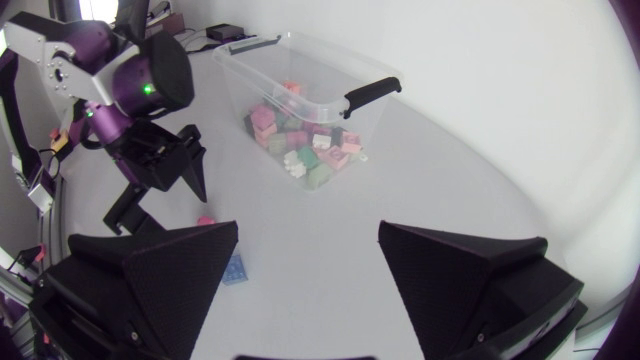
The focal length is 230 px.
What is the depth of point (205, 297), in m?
0.073
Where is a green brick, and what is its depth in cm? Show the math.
Pixel: (321, 173)
Opposite edges: (308, 183), (330, 168)
Size in pixels = sqrt((330 - 308)**2 + (183 - 168)**2) = 27 px
True size ~ 4.1 cm
Distance = focal length * true size / size in pixels = 230 * 4.1 / 27 = 34.9 cm
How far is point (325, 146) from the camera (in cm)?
28.9
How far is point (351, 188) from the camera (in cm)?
37.6
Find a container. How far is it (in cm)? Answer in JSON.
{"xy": [310, 88], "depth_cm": 45.4}
